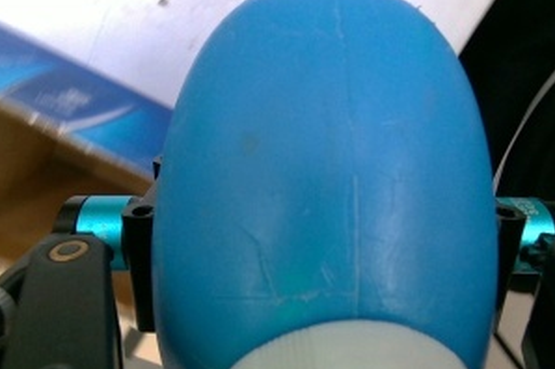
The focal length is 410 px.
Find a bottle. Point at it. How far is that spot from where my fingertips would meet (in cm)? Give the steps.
Where the fingertips would meet: pixel (304, 178), depth ≈ 11.2 cm
Bottle: pixel (321, 163), depth ≈ 6.4 cm
Forward = object depth - fingertip depth = 6.4 - 11.2 = -4.8 cm
Right of the fingertips ≈ -0.1 cm
Down from the fingertips ≈ -0.3 cm
Straight-line distance = √(forward² + right² + down²) = √((-4.8)² + (-0.1)² + (-0.3)²) = 4.8 cm
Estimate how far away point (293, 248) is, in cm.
6.1
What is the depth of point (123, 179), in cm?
39.5
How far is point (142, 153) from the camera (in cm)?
24.5
